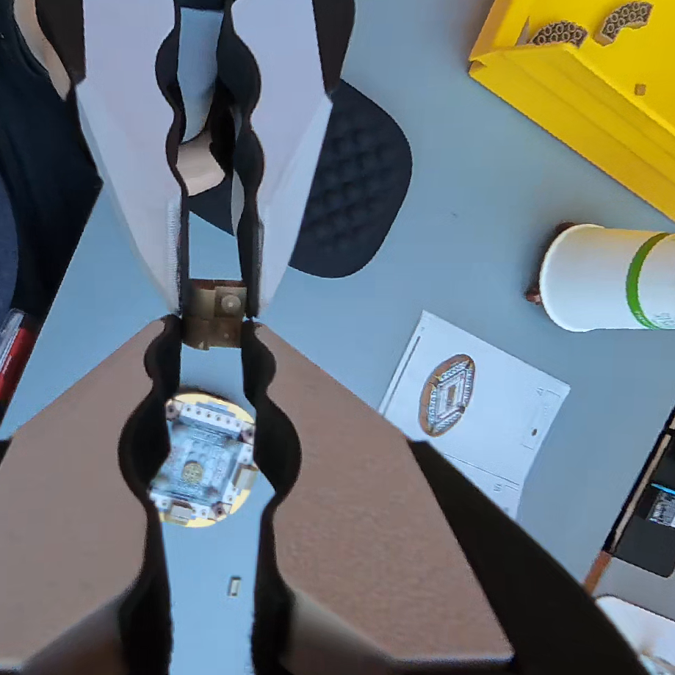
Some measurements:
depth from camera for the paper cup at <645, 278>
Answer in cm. Depth: 47 cm.
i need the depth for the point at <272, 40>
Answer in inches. That's 7 in.
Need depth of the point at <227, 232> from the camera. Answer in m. The camera is 0.41 m from the point at <227, 232>.
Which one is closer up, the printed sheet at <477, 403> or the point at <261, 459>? The point at <261, 459> is nearer.
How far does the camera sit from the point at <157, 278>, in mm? Maybe 138 mm.
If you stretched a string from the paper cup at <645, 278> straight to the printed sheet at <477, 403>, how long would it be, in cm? That's roughly 16 cm.
